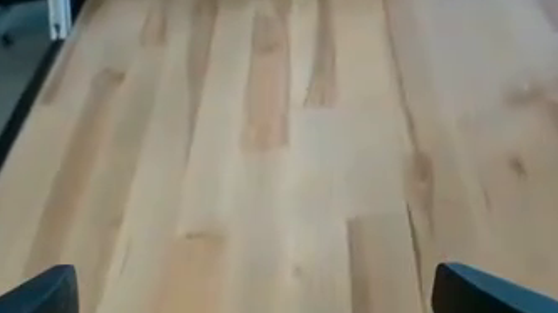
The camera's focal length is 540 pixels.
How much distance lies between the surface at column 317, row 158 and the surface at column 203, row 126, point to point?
0.114 meters
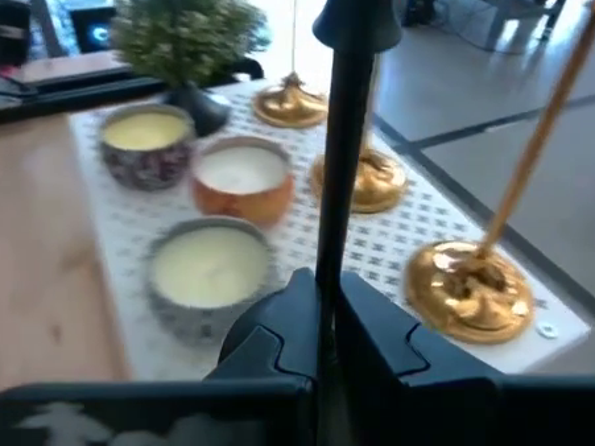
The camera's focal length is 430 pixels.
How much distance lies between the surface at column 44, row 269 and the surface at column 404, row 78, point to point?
2.534 meters
